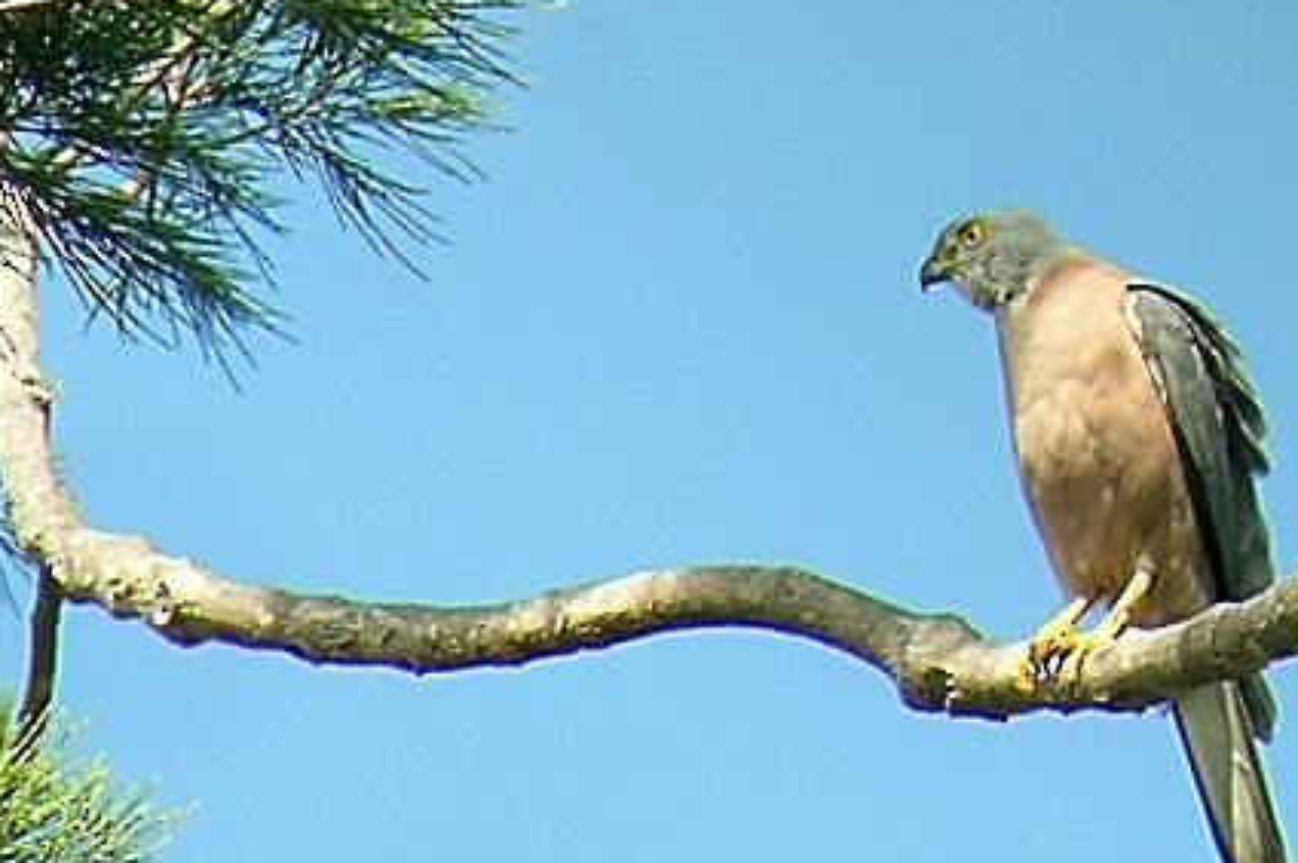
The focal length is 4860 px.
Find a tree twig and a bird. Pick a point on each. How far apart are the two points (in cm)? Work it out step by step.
Tree twig: pixel (41, 662), depth ≈ 211.9 cm
Bird: pixel (1134, 478), depth ≈ 217.8 cm
Offset across the image ≈ 49.1 cm
Depth offset = 217.8 − 211.9 = 5.9 cm
Distance = √(offset across the image² + depth offset²) = √(49.1² + 5.9²) = 49.5 cm
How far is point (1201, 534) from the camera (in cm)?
219.3
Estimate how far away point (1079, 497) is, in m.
2.19
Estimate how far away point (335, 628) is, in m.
1.84
